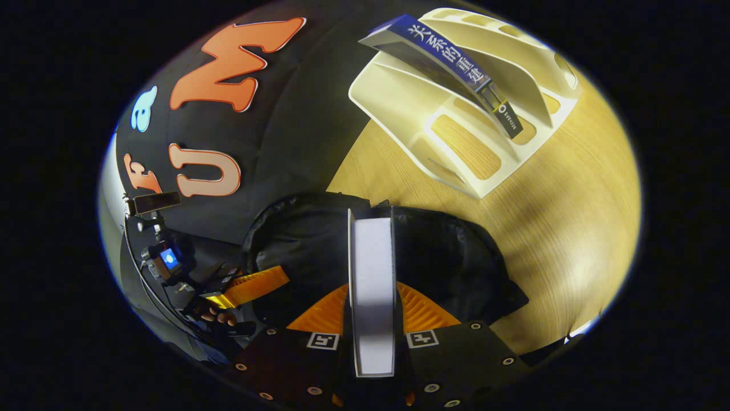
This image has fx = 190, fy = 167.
> please estimate depth for the white book seen at x=372, y=268
Use millimeters. Use a full sentence.
In camera coordinates, the white book seen at x=372, y=268 has a depth of 132 mm.
> Camera-to-spot at x=474, y=257 range in millimeters? Use a full sentence.
From the viewpoint of this photo, the spot at x=474, y=257 is 198 mm away.
> How far off is the smooth cream plastic bookshelf seen at x=422, y=109 from whoever took this picture in millimeters? Use a full sentence.
The picture puts the smooth cream plastic bookshelf seen at x=422, y=109 at a depth of 295 mm.
> How far apart, point to point, are the smooth cream plastic bookshelf seen at x=422, y=109 and the spot at x=483, y=107 in millimeters? Use a full sentence.
The distance of the smooth cream plastic bookshelf seen at x=422, y=109 from the spot at x=483, y=107 is about 190 mm.
> Which is the more distant of the spot at x=295, y=119 and the spot at x=385, y=78? Use a full sentence.
Given the spot at x=295, y=119 and the spot at x=385, y=78, the farther one from the lens is the spot at x=295, y=119.
> Looking at this photo, what's the depth of the spot at x=323, y=118 in millimeters? Use a full sentence.
The z-distance from the camera to the spot at x=323, y=118 is 479 mm.
> Ranking the spot at x=453, y=201 and the spot at x=243, y=103 by distance from the camera, which comes out farther? Use a full sentence.
In terms of distance to the camera, between the spot at x=453, y=201 and the spot at x=243, y=103 the larger belongs to the spot at x=243, y=103.
> How far does the camera sit from the spot at x=483, y=107 in millimeters? Use a full sentence.
From the lens, the spot at x=483, y=107 is about 134 mm away.
